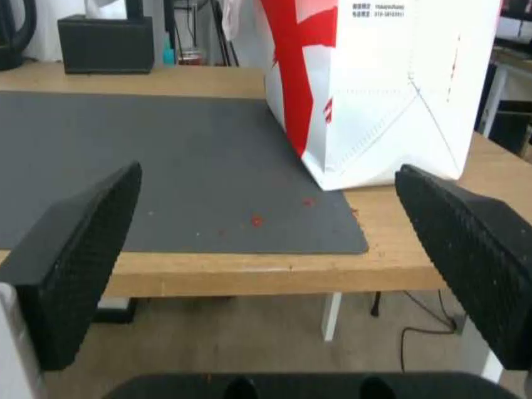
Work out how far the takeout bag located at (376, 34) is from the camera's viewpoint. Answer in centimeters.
30.4 cm
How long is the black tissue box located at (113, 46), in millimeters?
200 mm
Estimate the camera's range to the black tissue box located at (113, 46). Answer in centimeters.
69.4 cm
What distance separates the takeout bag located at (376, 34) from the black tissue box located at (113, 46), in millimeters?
591 mm
